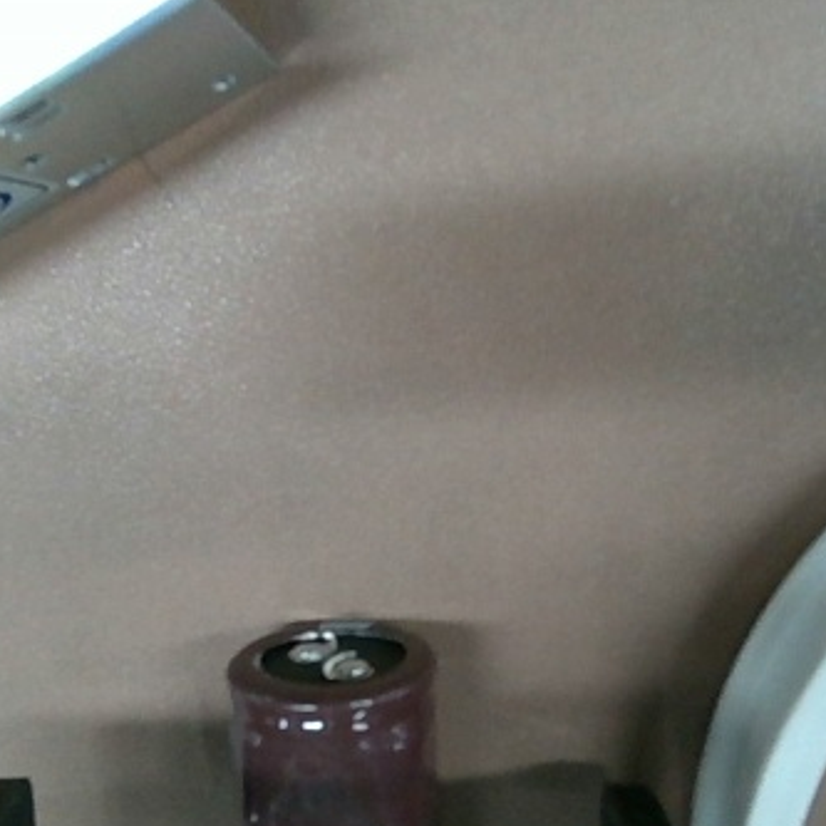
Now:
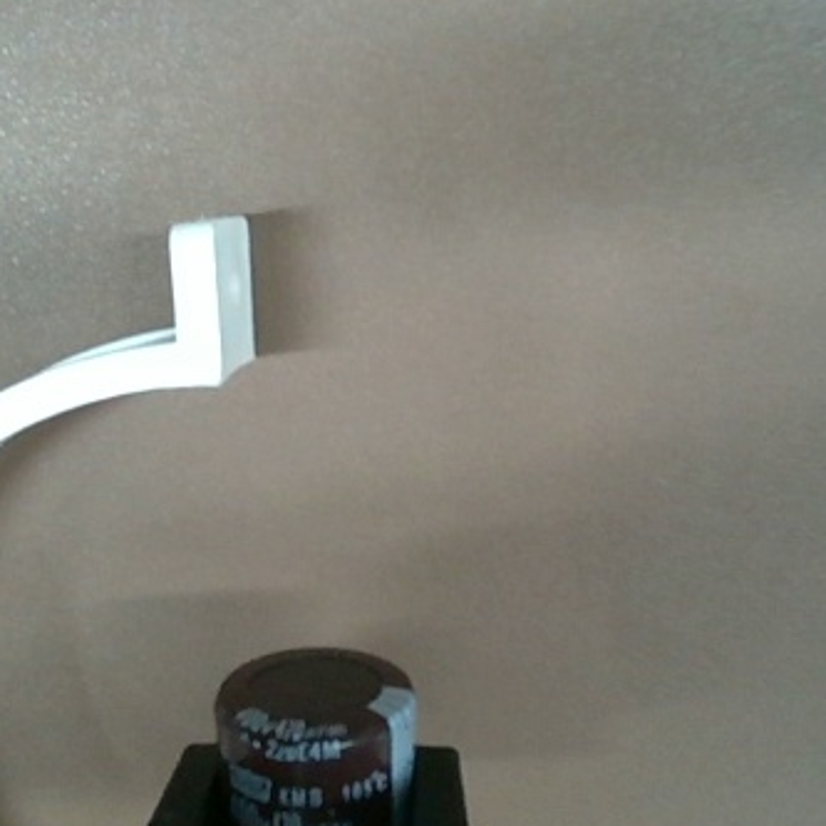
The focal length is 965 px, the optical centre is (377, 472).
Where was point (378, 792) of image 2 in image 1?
moved
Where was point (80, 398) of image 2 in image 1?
out of view
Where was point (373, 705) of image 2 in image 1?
moved
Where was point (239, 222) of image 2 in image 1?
out of view
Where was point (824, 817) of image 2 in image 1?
out of view
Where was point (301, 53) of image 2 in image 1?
out of view
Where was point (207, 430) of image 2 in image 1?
out of view
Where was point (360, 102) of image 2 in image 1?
out of view
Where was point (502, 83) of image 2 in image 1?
out of view
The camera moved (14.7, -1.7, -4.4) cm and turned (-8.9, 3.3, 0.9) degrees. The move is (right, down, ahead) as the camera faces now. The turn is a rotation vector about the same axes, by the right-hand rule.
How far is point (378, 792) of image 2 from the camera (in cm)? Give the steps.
In image 1: it moved, so can't triangulate
Depth by eye ≈ 13.4 cm
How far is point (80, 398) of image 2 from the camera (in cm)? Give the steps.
In image 1: out of view, so can't triangulate
Depth by eye ≈ 15.4 cm
